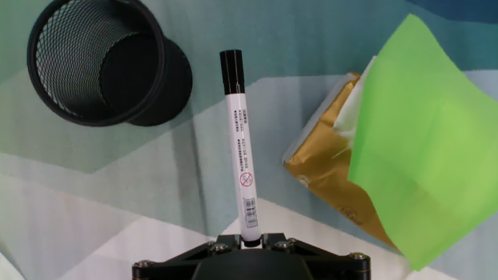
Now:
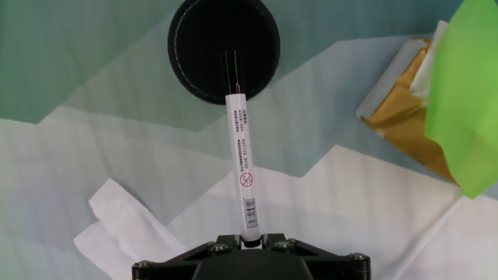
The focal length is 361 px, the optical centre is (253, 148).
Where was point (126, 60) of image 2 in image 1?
[13, 83]
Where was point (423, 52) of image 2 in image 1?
[351, 85]
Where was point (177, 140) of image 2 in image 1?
[64, 183]
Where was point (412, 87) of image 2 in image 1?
[337, 125]
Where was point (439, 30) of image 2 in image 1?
[370, 63]
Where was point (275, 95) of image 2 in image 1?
[188, 134]
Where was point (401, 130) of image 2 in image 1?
[328, 177]
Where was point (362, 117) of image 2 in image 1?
[284, 161]
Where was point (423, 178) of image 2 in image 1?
[364, 246]
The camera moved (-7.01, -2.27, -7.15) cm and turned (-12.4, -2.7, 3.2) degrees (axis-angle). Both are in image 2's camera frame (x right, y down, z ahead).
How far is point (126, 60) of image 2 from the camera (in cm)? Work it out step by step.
In image 1: (13, 83)
Lens distortion: small
With the camera's turn undone = (13, 83) rotated by (12.4, 2.7, -3.2) degrees = (18, 15)
Parallax in x = 18 - 126 = -108 px
Pixels from centre = 18 - 253 = -235 px
Depth = (focal length * move right - pixels from centre * move ahead) / parallax = (361 * (-7.01) - (-235) * (-7.15)) / (-108) = (-2530.61 - 1680.25) / (-108) = -4210.86 / (-108) = 39.0 cm
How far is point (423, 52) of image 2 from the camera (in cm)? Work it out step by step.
In image 1: (351, 85)
Lens distortion: small
With the camera's turn undone = (351, 85) rotated by (12.4, 2.7, -3.2) degrees = (371, -8)
Parallax in y = -8 - 52 = -60 px
Pixels from centre = -8 - 148 = -156 px
Depth = (focal length * move down - pixels from centre * move ahead) / parallax = (361 * (-2.27) - (-156) * (-7.15)) / (-60) = (-819.47 - 1115.4) / (-60) = -1934.87 / (-60) = 32.2 cm
